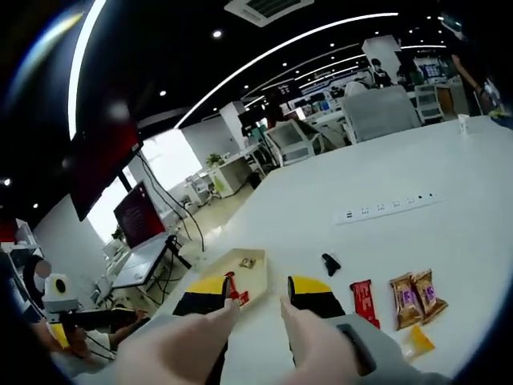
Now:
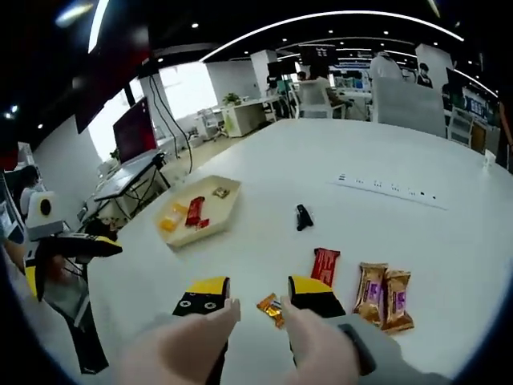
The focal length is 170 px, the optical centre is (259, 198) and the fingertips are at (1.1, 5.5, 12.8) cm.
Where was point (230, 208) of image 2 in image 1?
[265, 277]
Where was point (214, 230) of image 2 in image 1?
[256, 300]
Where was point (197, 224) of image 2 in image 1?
[238, 298]
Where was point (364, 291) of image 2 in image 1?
[400, 300]
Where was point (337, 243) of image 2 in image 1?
[366, 272]
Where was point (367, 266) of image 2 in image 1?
[396, 281]
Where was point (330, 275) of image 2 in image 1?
[370, 301]
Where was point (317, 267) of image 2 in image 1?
[357, 299]
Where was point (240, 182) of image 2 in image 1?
[263, 250]
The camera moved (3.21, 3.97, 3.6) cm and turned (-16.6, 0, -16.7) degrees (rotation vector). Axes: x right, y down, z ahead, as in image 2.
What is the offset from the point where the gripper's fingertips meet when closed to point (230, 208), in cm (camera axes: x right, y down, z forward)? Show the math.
Same point in image 1: (265, 277)
Lens distortion: small
Without the rotation = (265, 277) rotated by (16.6, 0, 16.7) degrees = (250, 222)
Shift in x = 250 - 230 = 20 px
Pixels from centre = 250 - 259 = -9 px
Depth = (focal length × move right - pixels from centre × move ahead) / shift = (170 × 3.21 - (-9) × 3.6) / 20 = (545.7 - (-32.4)) / 20 = 578.1 / 20 = 28.9 cm
Right of the camera = (x - centre x) × depth / focal length = (230 - 259) × 28.9 / 170 = -4.9 cm
Down from the camera = (y - centre y) × depth / focal length = (208 - 198) × 28.9 / 170 = 1.7 cm
Offset = (right, down, depth) - fingertips = (-4.9, 1.7, 28.9) - (1.1, 5.5, 12.8) = (-6.0, -3.8, 16.1) cm
Between the fingers? no
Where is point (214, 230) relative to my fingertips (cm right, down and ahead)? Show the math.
Same point in image 1: (256, 300)
Lens distortion: large, but it mostly cancels out here
Without the rotation = (256, 300) rotated by (16.6, 0, 16.7) degrees = (237, 238)
Shift in x = 237 - 214 = 23 px
Pixels from centre = 237 - 259 = -22 px
Depth = (focal length × move right - pixels from centre × move ahead) / shift = (170 × 3.21 - (-22) × 3.6) / 23 = (545.7 - (-79.2)) / 23 = 624.9 / 23 = 27.2 cm
Right of the camera ≈ -7.5 cm
Down from the camera ≈ 5.4 cm
Offset = (right, down, depth) - fingertips = (-7.5, 5.4, 27.2) - (1.1, 5.5, 12.8) = (-8.6, -0.1, 14.4) cm
Between the fingers? no
